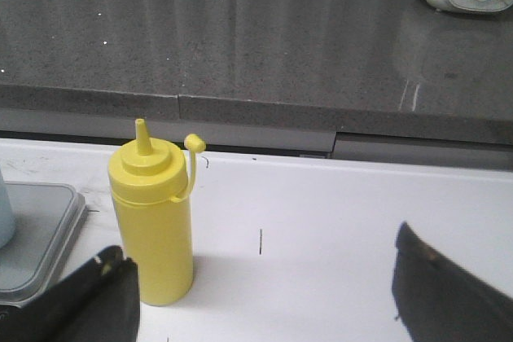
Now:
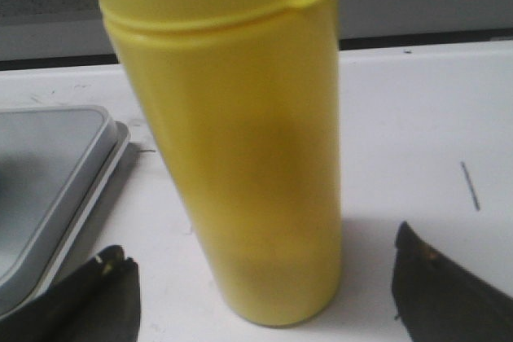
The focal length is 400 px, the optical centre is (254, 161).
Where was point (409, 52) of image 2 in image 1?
[255, 159]
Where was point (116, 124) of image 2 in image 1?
[78, 195]
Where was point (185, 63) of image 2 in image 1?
[136, 212]
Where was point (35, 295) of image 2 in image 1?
[40, 290]
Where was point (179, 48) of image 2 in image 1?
[135, 209]
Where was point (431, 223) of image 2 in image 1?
[238, 260]
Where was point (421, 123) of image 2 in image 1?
[249, 206]
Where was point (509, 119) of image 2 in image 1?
[290, 207]
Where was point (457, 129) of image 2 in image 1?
[264, 211]
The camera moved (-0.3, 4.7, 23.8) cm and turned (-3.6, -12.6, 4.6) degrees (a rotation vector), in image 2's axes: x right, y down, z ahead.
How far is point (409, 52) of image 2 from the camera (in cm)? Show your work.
Same point in image 1: (255, 159)
Lens distortion: small
Without the rotation = (255, 159) rotated by (3.6, 12.6, -4.6) degrees = (343, 130)
Parallax in y = 130 − 52 = 78 px
Pixels from centre = 130 − 161 = -31 px
Depth = (focal length × move down − pixels from centre × move ahead) / parallax = (400 × 4.7 − (-31) × 23.8) / 78 = (1880 − (-737.8)) / 78 = 2617.8 / 78 = 33.6 cm
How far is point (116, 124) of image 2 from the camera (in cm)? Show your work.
Same point in image 1: (78, 195)
Lens distortion: small
Without the rotation = (78, 195) rotated by (3.6, 12.6, -4.6) degrees = (178, 178)
Parallax in x = 178 − 116 = 62 px
Pixels from centre = 178 − 254 = -76 px
Depth = (focal length × move right − pixels from centre × move ahead) / parallax = (400 × (-0.3) − (-76) × 23.8) / 62 = (-120 − (-1808.8)) / 62 = 1688.8 / 62 = 27.2 cm
